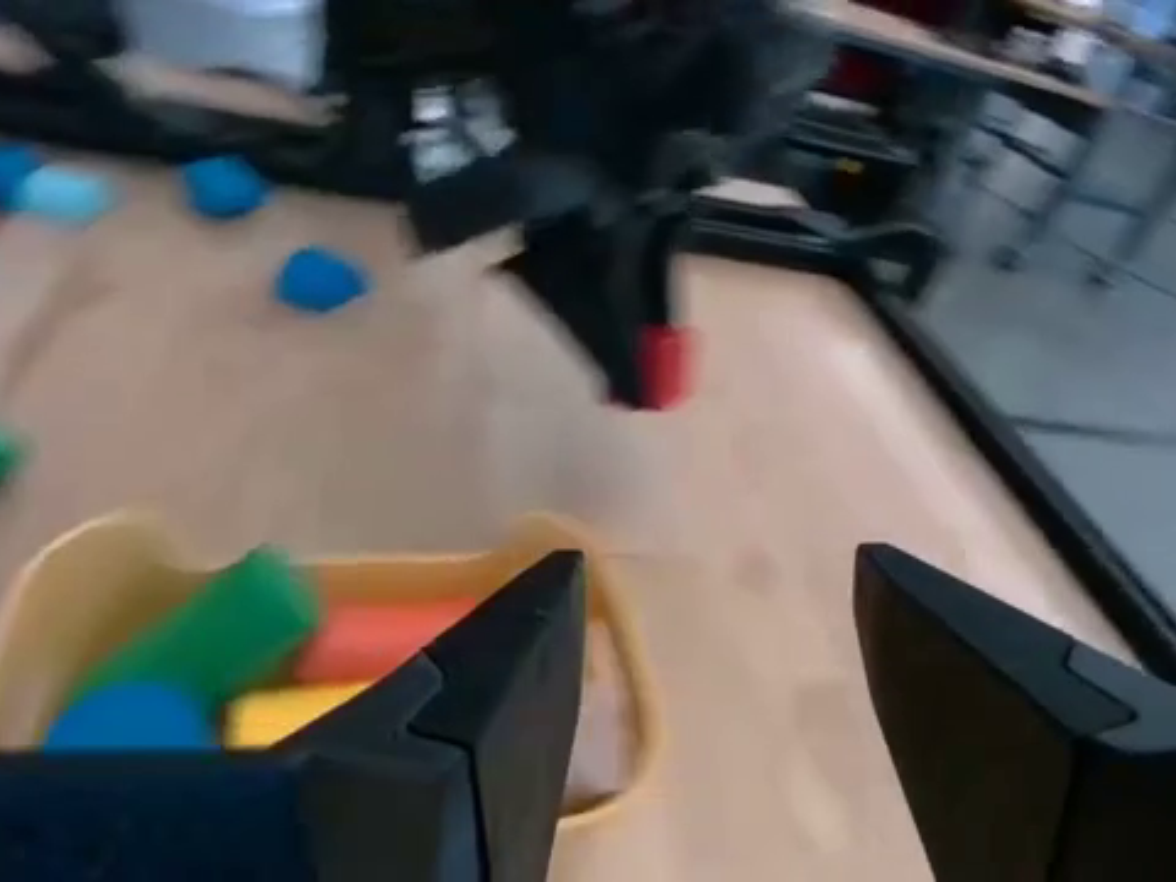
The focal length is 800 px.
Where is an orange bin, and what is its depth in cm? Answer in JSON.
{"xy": [106, 579], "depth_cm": 21.3}
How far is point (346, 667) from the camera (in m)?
0.232
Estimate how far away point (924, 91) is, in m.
3.297
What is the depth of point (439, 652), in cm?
7.5
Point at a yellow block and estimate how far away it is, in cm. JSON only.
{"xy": [270, 714], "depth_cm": 21.3}
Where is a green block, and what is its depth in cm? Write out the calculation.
Position in the image: (221, 645)
Edge pixels: (174, 613), (234, 693)
Apparent size = sqrt((234 - 174)**2 + (693 - 613)**2) = 100 px
True size ~ 2.7 cm
Depth = focal length * true size / apparent size = 800 * 2.7 / 100 = 21.6 cm
